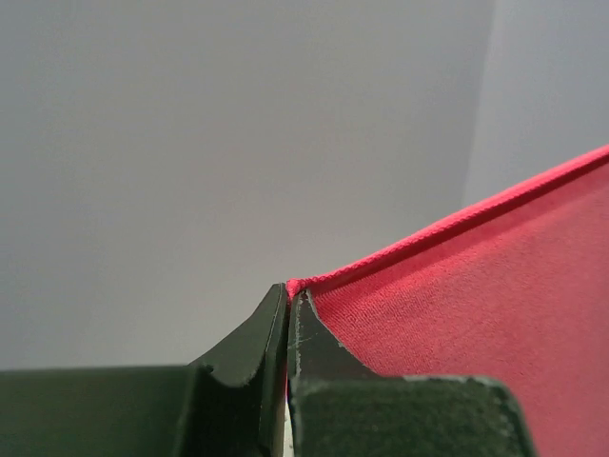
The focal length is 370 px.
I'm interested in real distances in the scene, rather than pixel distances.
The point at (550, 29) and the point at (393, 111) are 31.7 centimeters apart.
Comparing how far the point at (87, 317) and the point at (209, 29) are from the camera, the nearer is the point at (209, 29).
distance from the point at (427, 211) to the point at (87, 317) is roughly 76.1 centimeters
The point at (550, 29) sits 68.0 centimeters from the camera.
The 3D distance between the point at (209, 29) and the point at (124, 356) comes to 56.7 centimeters.
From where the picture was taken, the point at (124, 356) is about 66.7 centimeters away.
